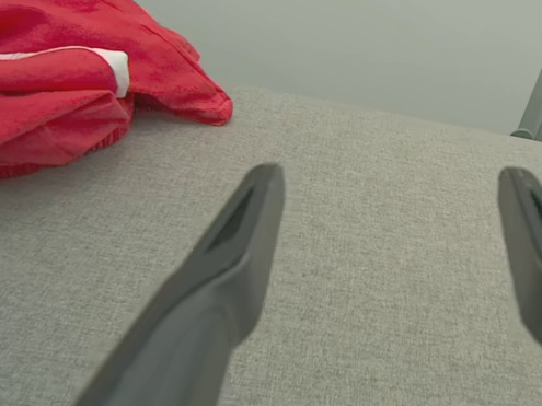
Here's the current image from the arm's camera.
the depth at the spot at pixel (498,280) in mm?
279

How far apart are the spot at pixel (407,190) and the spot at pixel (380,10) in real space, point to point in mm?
404

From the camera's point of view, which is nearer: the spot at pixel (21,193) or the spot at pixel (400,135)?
spot at pixel (21,193)

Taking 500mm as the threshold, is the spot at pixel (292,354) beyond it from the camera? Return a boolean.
False

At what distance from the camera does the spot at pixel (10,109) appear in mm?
256

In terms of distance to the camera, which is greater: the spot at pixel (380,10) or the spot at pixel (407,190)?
spot at pixel (380,10)

